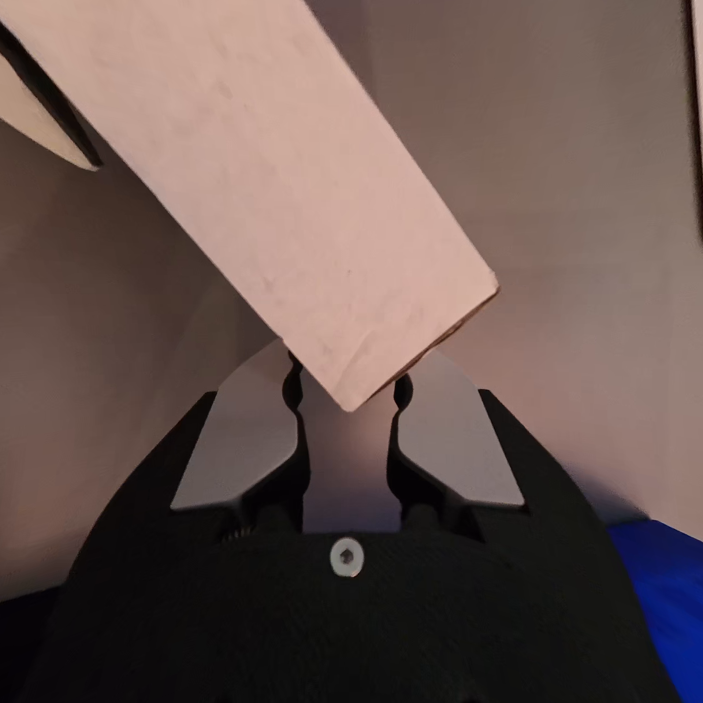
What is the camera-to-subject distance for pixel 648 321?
206mm

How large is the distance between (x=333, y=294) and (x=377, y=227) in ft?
0.06

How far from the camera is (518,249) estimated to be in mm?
190

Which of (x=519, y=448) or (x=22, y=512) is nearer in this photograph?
(x=519, y=448)

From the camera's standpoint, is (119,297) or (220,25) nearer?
(220,25)

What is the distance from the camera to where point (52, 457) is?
164 millimetres

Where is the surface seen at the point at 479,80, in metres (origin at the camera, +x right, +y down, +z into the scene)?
(0.077, -0.163, 0.177)

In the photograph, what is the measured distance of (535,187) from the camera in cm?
18.8

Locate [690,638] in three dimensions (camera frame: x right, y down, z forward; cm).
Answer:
(14.9, 12.6, 12.9)

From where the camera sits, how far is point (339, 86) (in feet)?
0.20

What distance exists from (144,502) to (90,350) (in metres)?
0.15

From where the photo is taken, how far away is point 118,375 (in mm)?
166

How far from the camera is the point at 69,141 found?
0.09 m

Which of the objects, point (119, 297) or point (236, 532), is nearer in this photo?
point (236, 532)

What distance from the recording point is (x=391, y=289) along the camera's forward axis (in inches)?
2.69

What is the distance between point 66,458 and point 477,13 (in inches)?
13.75

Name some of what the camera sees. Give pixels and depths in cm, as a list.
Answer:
- box (266, 190): 6.2 cm

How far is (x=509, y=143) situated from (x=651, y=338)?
0.17 meters
